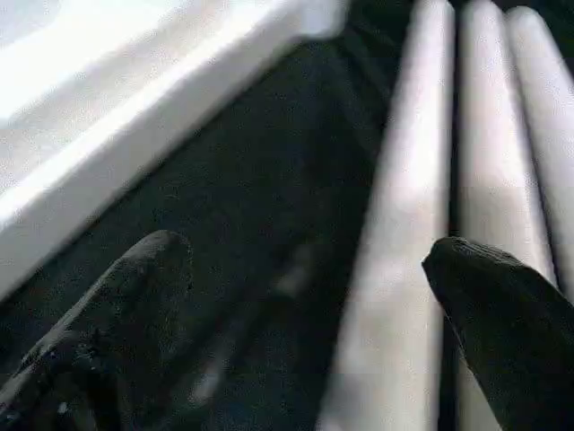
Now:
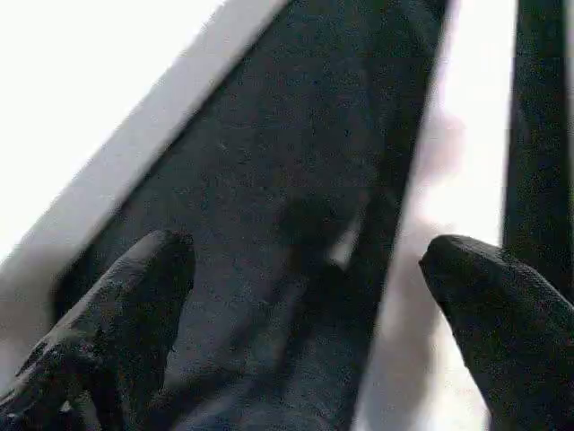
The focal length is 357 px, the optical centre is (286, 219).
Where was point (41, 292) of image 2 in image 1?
out of view
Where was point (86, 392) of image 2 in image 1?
on the gripper
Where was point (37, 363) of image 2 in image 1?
on the gripper
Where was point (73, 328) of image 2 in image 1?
on the gripper
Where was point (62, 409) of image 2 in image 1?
on the gripper
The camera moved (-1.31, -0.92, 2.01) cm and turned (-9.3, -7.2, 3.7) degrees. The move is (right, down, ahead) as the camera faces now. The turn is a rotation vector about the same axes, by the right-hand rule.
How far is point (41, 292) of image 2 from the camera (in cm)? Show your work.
Same point in image 1: out of view, so can't triangulate
Depth ~ 17.1 cm
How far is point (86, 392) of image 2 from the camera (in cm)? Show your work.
Same point in image 1: it moves with the camera, so can't triangulate
Depth ~ 5.5 cm
